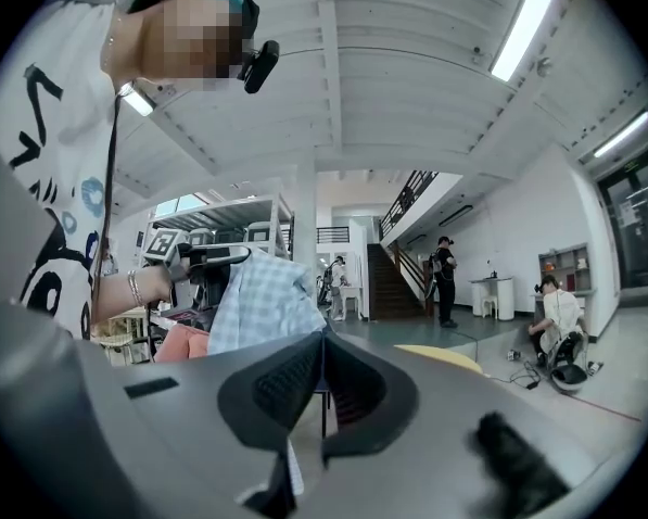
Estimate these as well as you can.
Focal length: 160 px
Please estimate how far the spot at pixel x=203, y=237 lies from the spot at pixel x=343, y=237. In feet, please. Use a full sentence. A straight line from the spot at pixel x=203, y=237 to the spot at pixel x=343, y=237 would be 22.4 feet long.
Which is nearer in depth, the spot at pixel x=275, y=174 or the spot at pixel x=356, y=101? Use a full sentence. Of the spot at pixel x=275, y=174 and the spot at pixel x=356, y=101, the shallower in depth is the spot at pixel x=356, y=101.
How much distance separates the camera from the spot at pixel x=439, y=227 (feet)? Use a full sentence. Relative to the camera, the spot at pixel x=439, y=227 sits at a depth of 14.9 feet.
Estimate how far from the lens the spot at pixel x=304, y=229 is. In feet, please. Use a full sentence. From where the picture was taken, the spot at pixel x=304, y=229 is about 5.9 feet away.
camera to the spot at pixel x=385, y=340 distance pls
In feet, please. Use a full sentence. From the viewpoint of this photo, the spot at pixel x=385, y=340 is 7.2 feet away.
